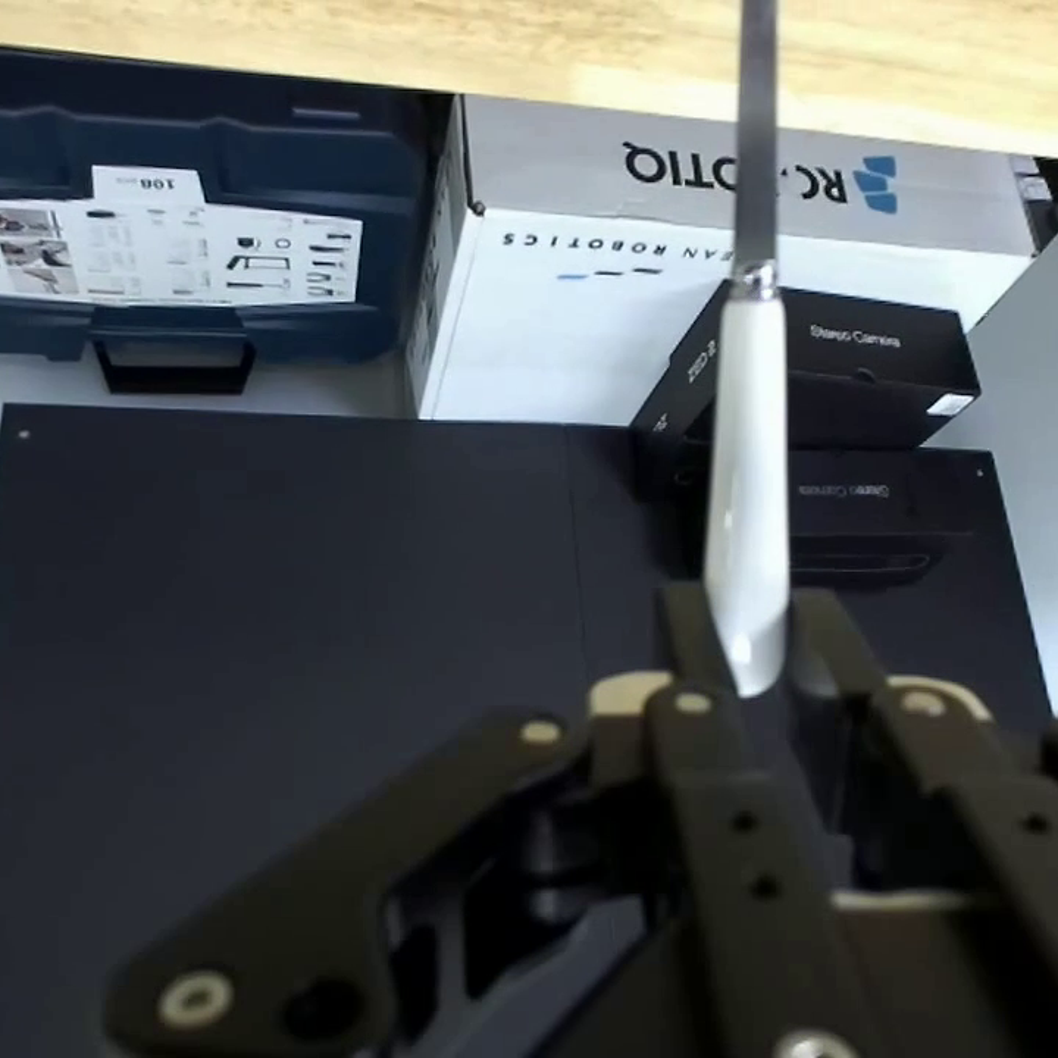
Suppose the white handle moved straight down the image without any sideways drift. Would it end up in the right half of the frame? yes
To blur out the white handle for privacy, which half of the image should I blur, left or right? right
